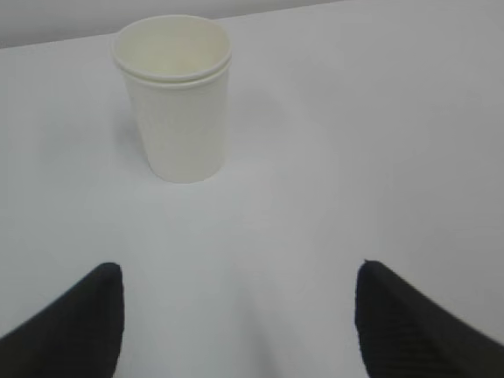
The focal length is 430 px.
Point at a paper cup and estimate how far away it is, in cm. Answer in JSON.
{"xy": [178, 100], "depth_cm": 23.3}
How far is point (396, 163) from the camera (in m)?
0.299
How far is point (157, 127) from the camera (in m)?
0.251
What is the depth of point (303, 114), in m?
0.343
